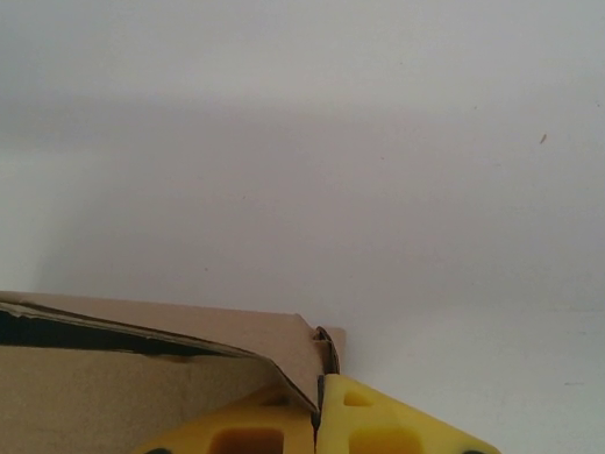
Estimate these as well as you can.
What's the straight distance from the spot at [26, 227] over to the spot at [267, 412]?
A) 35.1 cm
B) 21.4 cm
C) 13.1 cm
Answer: B)
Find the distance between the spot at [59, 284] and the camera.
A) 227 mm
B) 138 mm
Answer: A)
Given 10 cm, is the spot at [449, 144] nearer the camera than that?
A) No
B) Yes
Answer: A)
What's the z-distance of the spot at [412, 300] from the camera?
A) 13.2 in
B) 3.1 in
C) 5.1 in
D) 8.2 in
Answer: D)
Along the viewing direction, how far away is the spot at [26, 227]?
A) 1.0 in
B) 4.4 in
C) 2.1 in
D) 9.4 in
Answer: D)
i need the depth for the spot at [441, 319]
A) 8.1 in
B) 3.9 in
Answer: A)
